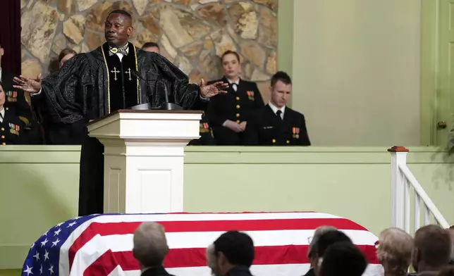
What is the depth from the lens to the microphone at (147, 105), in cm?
1160.2
